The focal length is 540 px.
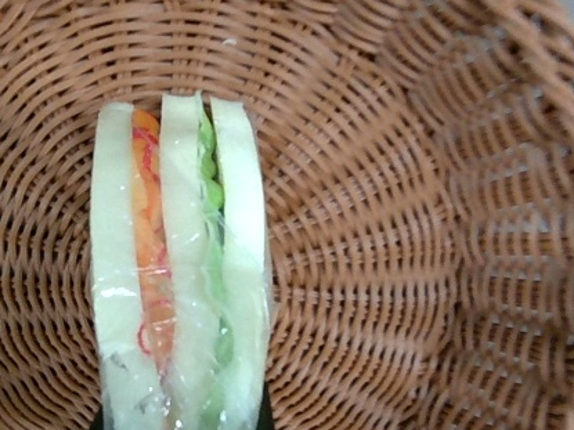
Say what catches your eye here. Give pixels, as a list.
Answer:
- clear-wrapped triangular wedge sandwich [179, 271]

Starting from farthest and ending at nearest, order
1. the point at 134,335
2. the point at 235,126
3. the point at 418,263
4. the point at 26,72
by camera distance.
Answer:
the point at 418,263, the point at 26,72, the point at 235,126, the point at 134,335

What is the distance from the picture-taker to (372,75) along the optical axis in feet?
0.655

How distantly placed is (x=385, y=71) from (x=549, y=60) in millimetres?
55

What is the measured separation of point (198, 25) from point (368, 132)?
0.072 meters

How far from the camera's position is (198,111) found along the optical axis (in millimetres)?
154

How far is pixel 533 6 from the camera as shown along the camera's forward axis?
156 millimetres

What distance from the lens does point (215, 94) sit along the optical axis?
19.5 centimetres

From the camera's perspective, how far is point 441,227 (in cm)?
21.1

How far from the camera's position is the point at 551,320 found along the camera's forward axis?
0.615ft

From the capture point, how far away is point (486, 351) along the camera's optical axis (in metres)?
0.208

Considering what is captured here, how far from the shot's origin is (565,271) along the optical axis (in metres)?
0.181

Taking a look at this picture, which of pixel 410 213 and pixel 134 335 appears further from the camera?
pixel 410 213

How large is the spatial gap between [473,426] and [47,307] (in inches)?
6.75

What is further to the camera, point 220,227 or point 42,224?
point 42,224

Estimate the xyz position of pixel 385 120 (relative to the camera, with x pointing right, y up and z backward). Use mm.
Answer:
(35, 34, -201)

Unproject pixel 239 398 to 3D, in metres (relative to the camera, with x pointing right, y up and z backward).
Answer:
(-0.011, -0.044, -0.127)

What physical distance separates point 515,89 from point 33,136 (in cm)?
16.3
